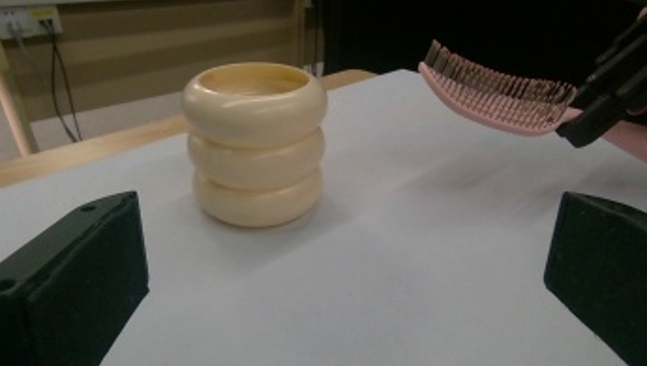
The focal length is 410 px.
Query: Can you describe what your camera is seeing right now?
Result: A cream-coloured, ringed cup stands on a white-topped table while another black gripper holds a pink hairbrush at the right, with my own dark gripper fingers at the lower edges.
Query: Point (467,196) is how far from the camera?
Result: Depth: 14.2 inches.
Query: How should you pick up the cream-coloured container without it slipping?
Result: Close the fingers gently around its sides, settling them into a groove between the rounded rings.
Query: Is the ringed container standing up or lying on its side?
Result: It is standing upright with its opening facing up.
